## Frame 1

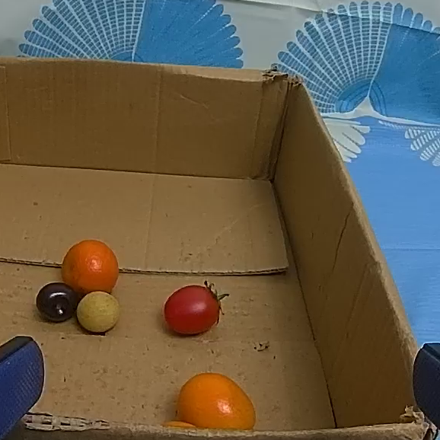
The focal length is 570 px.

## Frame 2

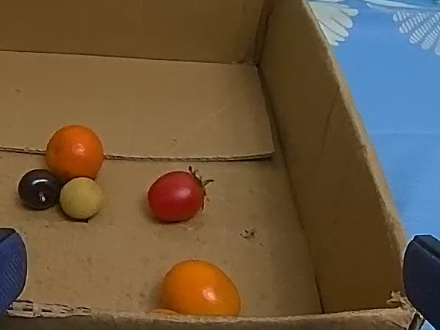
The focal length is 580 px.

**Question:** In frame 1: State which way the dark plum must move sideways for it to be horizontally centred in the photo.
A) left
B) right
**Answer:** B)

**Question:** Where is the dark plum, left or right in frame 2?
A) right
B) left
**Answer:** B)

